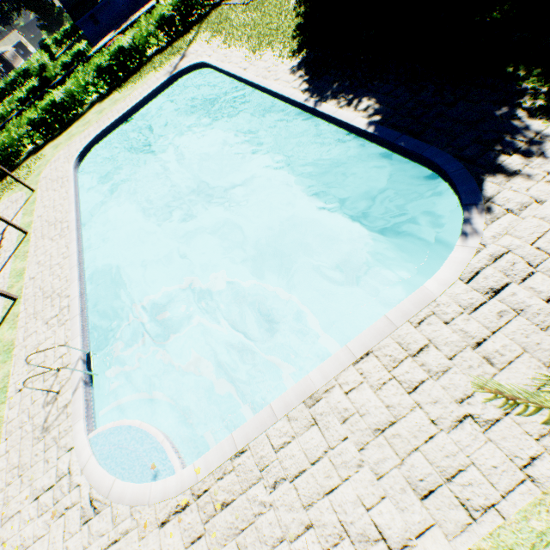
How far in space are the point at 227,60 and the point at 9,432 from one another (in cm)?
1754

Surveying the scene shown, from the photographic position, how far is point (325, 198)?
980cm

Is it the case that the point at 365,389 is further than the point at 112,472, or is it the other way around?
the point at 112,472

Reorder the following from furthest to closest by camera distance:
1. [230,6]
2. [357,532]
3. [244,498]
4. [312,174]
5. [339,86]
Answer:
1. [230,6]
2. [312,174]
3. [339,86]
4. [244,498]
5. [357,532]

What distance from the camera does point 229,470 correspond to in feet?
14.8

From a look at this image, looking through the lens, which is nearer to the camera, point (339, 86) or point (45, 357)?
point (45, 357)

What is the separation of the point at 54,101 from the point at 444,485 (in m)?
29.9

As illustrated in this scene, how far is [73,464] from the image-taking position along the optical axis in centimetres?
579

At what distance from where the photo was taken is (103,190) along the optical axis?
17.6 meters

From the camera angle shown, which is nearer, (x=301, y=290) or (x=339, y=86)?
(x=301, y=290)

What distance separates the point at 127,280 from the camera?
12.5m

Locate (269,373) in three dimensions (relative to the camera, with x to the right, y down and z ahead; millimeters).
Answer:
(-131, 2301, 6430)

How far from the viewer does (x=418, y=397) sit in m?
4.00

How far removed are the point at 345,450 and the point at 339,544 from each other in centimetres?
105

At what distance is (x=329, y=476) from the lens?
13.0 feet

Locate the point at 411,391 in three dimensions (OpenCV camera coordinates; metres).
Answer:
(2.02, 1.72, 4.07)

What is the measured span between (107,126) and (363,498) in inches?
848

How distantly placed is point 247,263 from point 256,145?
7.58m

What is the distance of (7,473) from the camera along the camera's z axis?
639 cm

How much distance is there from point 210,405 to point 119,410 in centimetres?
239

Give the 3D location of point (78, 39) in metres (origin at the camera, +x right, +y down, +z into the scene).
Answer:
(-41.21, -49.51, 57.72)

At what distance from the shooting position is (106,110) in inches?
762

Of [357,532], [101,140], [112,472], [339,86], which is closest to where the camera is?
[357,532]
